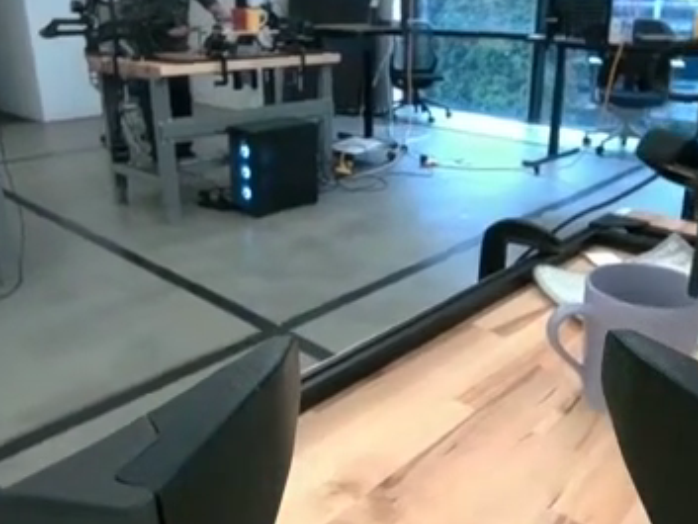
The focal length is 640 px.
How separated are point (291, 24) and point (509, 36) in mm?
2086

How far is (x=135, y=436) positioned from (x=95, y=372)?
2.204m

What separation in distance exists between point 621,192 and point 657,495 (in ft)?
13.248

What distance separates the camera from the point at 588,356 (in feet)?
1.579

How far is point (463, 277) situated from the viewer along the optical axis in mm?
2721

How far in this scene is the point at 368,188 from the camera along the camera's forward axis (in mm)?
3966

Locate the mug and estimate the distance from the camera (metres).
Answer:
(617, 307), 0.441 metres

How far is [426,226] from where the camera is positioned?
3337mm

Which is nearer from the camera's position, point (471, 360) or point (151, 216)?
point (471, 360)

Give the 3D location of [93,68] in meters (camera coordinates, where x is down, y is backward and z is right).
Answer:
(-1.044, -3.508, -1.367)

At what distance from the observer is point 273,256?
9.833 feet

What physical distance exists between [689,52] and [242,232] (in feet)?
8.391

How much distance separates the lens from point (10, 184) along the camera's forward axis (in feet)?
13.594

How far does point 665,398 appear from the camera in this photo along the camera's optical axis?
83mm

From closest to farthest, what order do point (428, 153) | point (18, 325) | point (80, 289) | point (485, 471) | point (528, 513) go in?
1. point (528, 513)
2. point (485, 471)
3. point (18, 325)
4. point (80, 289)
5. point (428, 153)

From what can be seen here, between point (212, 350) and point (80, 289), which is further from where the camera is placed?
point (80, 289)

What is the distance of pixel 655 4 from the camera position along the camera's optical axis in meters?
4.058

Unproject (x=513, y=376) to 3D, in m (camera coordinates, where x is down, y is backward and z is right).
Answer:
(0.097, -0.535, 0.139)
